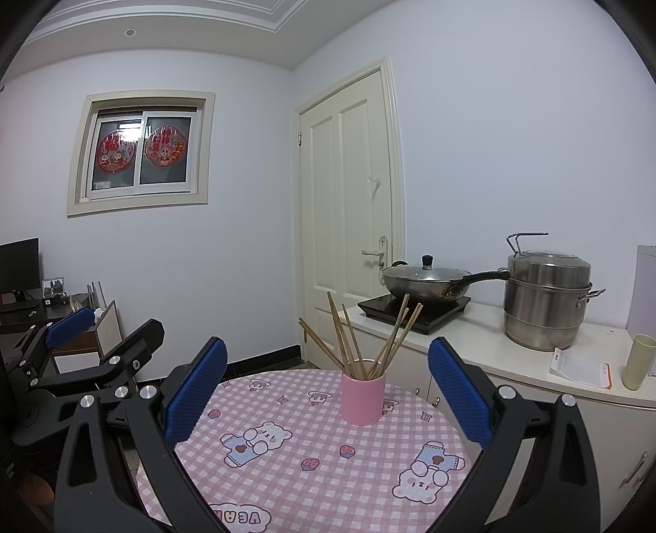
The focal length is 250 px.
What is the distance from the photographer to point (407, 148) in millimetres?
1078

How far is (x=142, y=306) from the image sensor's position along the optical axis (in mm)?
1305

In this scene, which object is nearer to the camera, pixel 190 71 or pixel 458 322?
pixel 458 322

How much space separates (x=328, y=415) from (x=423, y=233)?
89.3cm

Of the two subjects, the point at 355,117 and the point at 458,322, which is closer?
the point at 458,322

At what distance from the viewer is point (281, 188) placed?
6.029ft

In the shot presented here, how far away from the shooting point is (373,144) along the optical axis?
1.239 metres

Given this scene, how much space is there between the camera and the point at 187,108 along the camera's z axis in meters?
1.388

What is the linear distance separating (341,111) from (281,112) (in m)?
0.639

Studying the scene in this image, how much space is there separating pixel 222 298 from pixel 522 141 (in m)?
1.890

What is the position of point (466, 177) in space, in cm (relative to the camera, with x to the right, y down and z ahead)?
(56.8, -36.9, 87.9)

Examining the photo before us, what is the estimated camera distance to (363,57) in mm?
1166

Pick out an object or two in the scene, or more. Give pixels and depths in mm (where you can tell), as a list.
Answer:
- lidded wok (427, 281): 702 mm
- round table (295, 484): 268 mm
- pink cup (363, 398): 396 mm
- white counter (492, 349): 520 mm
- pale green cup (638, 367)
- closed door (349, 205): 1454 mm

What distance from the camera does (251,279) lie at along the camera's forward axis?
1.764m

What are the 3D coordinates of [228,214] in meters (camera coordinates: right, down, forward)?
(-0.673, -0.366, 1.622)

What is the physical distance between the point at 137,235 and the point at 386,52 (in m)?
1.852

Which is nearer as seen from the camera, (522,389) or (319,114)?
(522,389)

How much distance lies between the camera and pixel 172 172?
1422 millimetres
